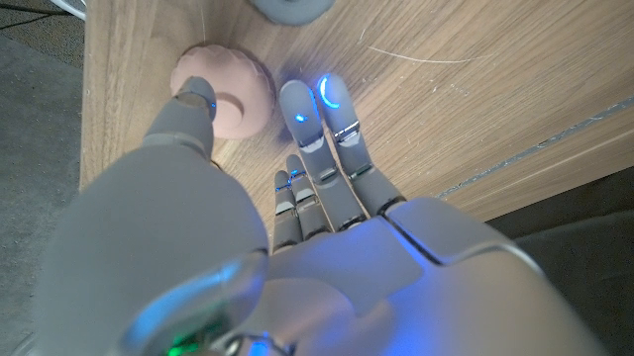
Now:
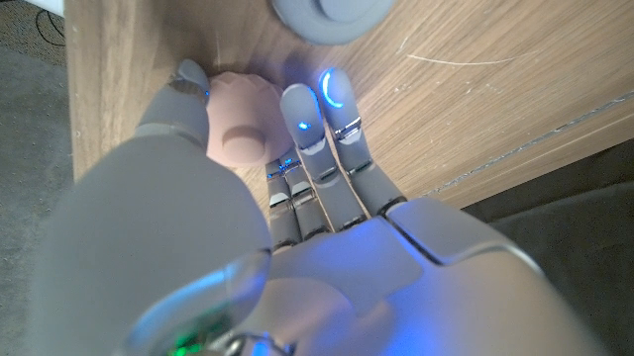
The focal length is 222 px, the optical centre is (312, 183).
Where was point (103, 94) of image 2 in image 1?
[111, 57]
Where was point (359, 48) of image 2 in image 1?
[323, 36]
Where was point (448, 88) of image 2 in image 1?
[413, 84]
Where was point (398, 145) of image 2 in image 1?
[376, 142]
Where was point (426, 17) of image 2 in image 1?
[378, 11]
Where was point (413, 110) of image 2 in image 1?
[384, 104]
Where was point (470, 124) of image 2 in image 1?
[444, 126]
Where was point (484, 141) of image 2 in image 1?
[465, 149]
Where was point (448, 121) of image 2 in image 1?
[421, 120]
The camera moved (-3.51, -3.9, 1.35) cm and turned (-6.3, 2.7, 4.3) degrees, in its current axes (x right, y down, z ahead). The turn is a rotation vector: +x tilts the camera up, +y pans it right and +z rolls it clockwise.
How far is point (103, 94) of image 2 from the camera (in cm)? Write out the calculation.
Same point in image 1: (111, 57)
Lens distortion: small, but non-square pixels can throw off triangulation
Estimated depth: about 12.1 cm
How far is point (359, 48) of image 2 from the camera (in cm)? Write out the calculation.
Same point in image 1: (323, 36)
Lens distortion: small, but non-square pixels can throw off triangulation
Estimated depth: about 13.2 cm
